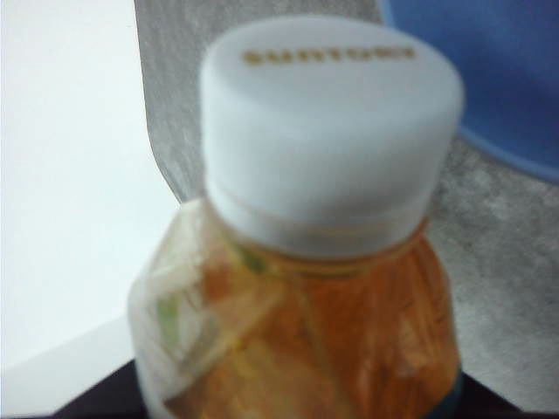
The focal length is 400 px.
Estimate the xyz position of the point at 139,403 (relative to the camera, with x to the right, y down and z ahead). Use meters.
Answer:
(-0.026, 0.034, 0.070)

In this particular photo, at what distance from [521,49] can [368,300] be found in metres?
0.139

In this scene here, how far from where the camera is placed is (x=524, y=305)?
217 mm

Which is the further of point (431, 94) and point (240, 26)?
point (240, 26)

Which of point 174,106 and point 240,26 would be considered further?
point 174,106

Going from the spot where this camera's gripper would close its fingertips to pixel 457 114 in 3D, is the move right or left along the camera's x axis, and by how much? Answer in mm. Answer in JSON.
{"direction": "right", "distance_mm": 83}

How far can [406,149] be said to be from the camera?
22.1 centimetres

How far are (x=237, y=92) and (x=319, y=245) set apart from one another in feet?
0.351

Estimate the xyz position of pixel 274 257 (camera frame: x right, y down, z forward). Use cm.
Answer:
(-0.7, 2.9, 24.1)

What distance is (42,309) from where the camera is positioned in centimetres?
82.0

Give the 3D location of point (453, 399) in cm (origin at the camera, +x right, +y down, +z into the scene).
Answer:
(2.9, 3.3, 6.9)

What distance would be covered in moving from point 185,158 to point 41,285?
0.435 m

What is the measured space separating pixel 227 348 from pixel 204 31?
15.85 inches

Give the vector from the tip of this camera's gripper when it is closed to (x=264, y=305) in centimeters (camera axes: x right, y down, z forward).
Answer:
(-0.8, 0.2, 0.8)

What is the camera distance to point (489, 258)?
22.4 cm

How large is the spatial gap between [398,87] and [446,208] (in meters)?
0.079

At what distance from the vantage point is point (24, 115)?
0.561 metres

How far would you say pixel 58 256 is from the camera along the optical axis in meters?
0.786

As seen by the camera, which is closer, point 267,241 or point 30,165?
point 267,241

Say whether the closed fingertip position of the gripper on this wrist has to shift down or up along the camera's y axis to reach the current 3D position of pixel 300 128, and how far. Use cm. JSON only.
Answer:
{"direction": "up", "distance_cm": 7.5}

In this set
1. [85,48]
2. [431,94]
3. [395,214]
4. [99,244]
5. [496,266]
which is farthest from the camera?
[99,244]

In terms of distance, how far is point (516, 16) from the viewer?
167 millimetres

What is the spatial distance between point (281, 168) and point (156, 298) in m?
0.100

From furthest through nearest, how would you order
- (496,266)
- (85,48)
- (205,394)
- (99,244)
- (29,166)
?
1. (99,244)
2. (29,166)
3. (85,48)
4. (496,266)
5. (205,394)

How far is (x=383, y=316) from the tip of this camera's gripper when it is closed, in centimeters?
11.2

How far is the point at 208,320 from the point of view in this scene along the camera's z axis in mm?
102

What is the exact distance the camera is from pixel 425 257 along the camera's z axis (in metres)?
0.259
